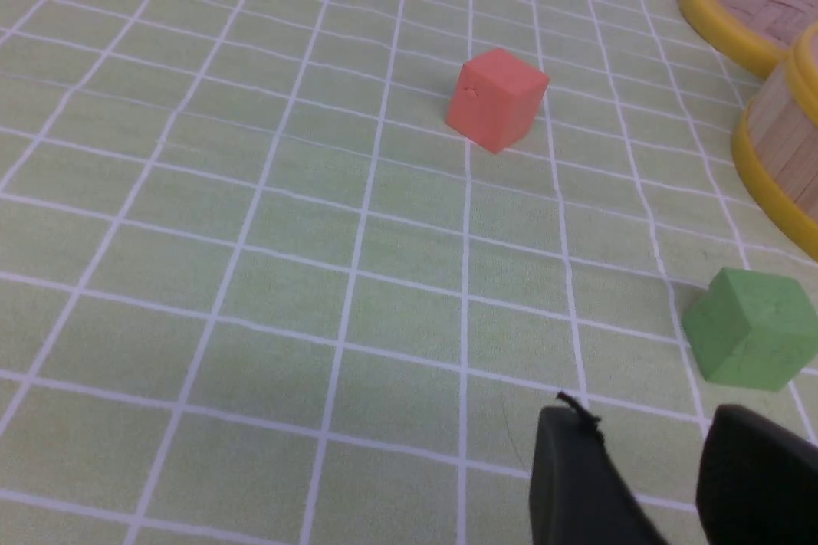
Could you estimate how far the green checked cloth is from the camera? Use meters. Measured from the camera, the green checked cloth is 0.264 meters away.
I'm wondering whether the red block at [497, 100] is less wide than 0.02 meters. No
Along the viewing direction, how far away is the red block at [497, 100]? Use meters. The estimated depth of the red block at [497, 100] from the camera is 0.356 meters.
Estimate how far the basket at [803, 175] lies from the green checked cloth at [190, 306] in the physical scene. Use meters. The distance separating the green checked cloth and the basket is roughly 0.325 meters.
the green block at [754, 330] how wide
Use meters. Edge to edge, the green block at [754, 330] spans 0.057 meters.
